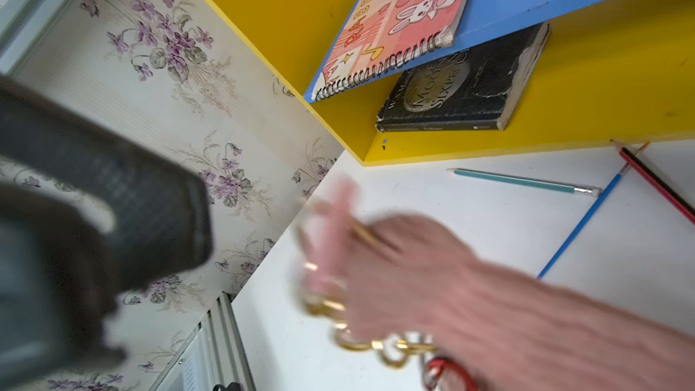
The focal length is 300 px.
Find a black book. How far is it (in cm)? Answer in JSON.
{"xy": [460, 91], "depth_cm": 39.9}
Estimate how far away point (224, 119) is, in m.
0.51
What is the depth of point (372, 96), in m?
0.49
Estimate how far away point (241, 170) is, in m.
0.55
